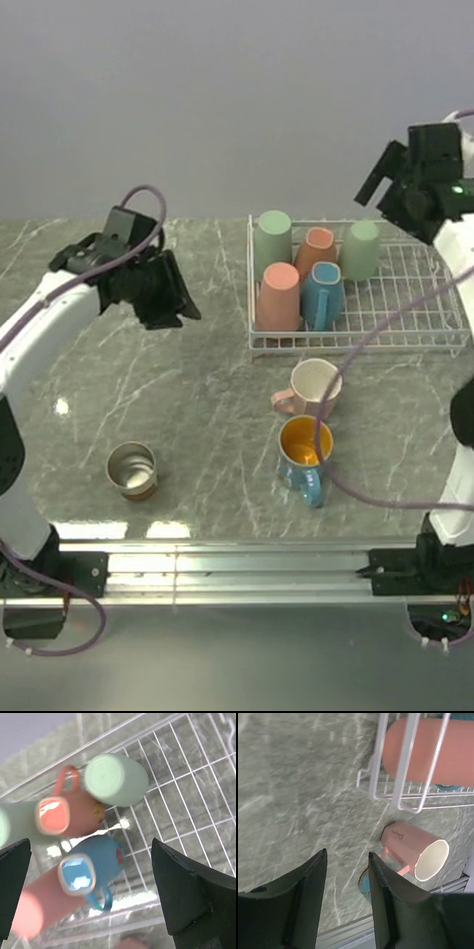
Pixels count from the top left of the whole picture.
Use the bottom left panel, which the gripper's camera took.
Is 31 centimeters more than the distance from the fingertips to the blue mug near (90, 868)?
Yes.

